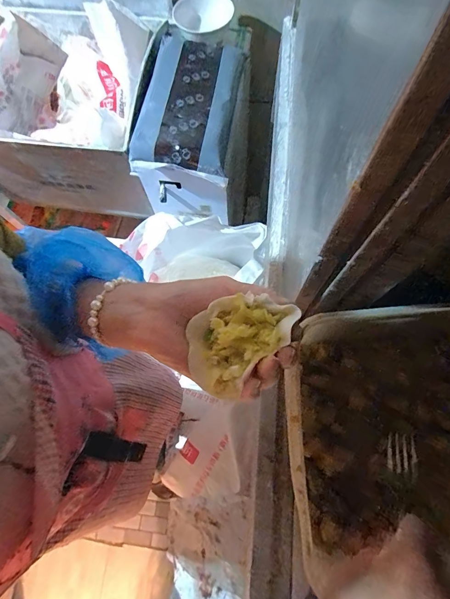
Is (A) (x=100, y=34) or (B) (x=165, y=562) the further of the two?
(B) (x=165, y=562)

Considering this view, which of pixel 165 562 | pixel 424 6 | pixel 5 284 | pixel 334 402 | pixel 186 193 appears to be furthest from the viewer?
pixel 165 562

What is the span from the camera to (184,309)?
258mm

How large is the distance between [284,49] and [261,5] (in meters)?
0.424

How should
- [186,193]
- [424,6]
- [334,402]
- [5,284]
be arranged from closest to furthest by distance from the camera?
[5,284], [334,402], [424,6], [186,193]

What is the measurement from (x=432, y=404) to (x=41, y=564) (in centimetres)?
139.1

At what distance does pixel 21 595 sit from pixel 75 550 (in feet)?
0.606

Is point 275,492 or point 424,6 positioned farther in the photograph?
point 424,6

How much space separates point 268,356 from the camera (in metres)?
0.228

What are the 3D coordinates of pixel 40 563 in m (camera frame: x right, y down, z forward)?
(-0.627, 0.901, 1.115)

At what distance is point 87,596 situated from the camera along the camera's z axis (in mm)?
1073

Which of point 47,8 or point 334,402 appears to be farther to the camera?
point 47,8

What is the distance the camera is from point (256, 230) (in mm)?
770

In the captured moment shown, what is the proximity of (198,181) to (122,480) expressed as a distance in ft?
2.095

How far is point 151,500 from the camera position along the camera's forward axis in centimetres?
118.9

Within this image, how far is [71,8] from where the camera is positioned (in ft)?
2.709

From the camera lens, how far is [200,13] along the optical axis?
2.594 feet

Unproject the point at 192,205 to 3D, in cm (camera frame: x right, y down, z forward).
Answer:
(-8.1, -23.2, 81.0)

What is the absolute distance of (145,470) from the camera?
772 millimetres

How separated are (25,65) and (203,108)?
62.2 centimetres

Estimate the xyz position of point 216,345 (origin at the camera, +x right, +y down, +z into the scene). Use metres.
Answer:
(-0.006, 0.035, 0.250)

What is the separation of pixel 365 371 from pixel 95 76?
95.6 centimetres

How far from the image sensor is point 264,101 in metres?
1.006
